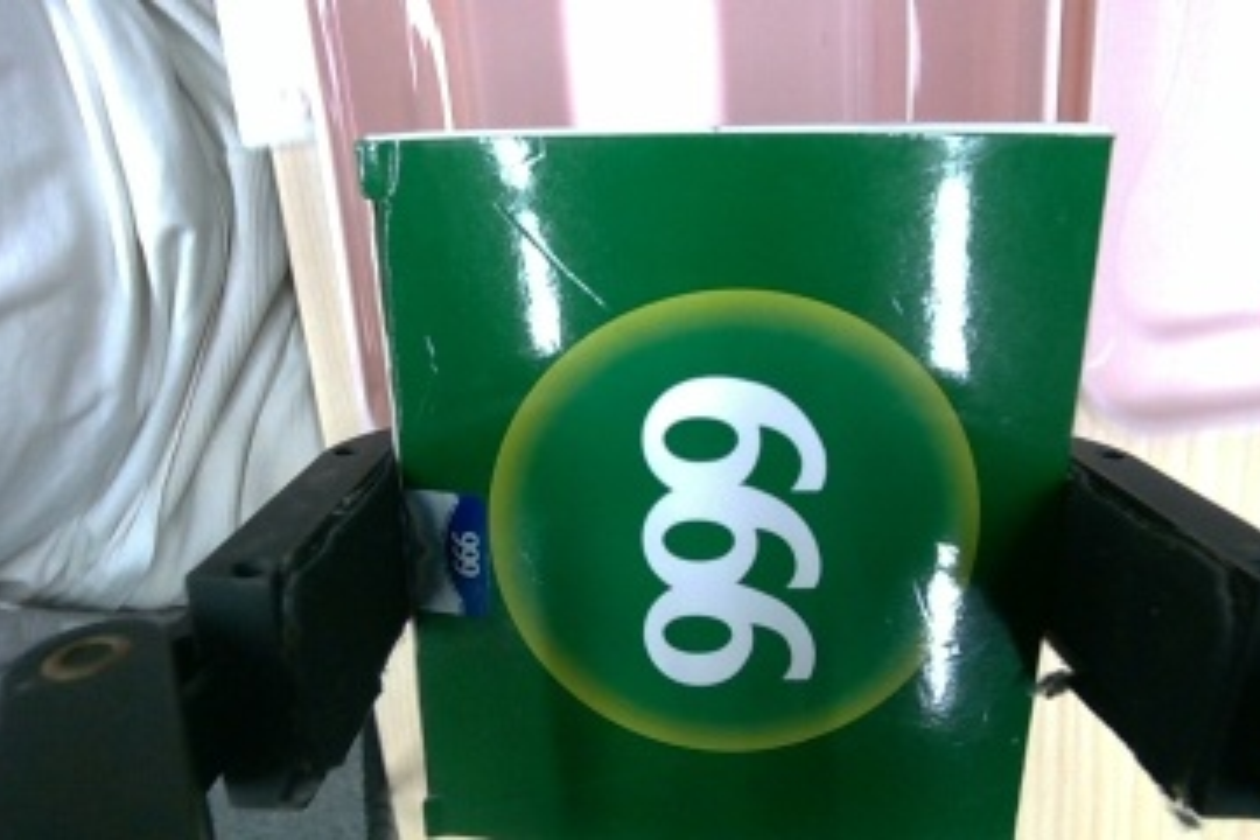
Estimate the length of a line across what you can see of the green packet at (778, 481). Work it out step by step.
True size ≈ 7.1 cm
Endpoints: (404, 481), (1062, 481)
Size in the image = 1062 - 404 = 658 px
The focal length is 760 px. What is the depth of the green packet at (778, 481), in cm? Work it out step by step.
Distance from the camera = focal length × true size / size in the image = 760 × 7.1 / 658 = 8.2 cm
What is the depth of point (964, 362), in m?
0.076
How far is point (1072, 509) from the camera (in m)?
0.080
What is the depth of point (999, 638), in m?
0.083
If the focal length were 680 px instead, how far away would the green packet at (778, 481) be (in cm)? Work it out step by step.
Distance from the camera = focal length × true size / size in the image = 680 × 7.1 / 658 = 7.3 cm
